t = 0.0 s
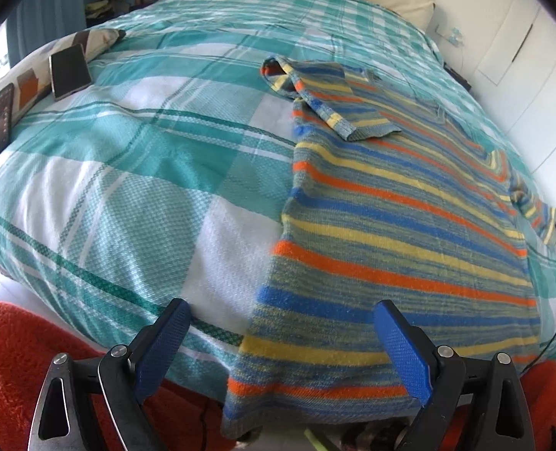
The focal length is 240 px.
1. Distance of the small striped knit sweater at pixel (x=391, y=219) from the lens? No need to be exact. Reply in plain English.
Approximately 7 inches.
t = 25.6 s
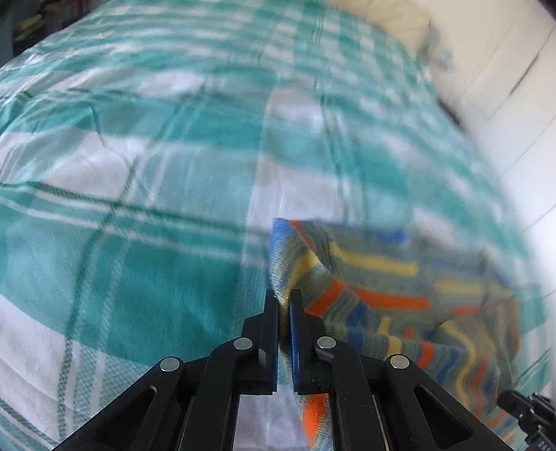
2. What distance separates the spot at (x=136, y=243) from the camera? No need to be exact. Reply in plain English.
Approximately 5 inches.
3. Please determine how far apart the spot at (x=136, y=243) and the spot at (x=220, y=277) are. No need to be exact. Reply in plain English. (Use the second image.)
Best guess: 2 inches.
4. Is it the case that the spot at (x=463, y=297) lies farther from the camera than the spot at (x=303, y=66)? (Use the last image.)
no
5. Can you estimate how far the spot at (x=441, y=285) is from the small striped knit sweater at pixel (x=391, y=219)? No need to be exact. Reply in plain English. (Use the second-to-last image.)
roughly 3 inches
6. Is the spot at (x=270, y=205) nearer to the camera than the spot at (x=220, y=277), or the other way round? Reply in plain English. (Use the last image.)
the spot at (x=220, y=277)
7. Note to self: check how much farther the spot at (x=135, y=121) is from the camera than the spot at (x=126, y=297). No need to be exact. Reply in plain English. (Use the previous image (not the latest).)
The spot at (x=135, y=121) is farther by 3 inches.
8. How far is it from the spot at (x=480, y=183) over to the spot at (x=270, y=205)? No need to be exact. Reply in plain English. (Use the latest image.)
Best guess: 24 inches.
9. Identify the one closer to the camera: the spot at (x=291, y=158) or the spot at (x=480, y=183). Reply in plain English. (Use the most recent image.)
The spot at (x=291, y=158), I think.
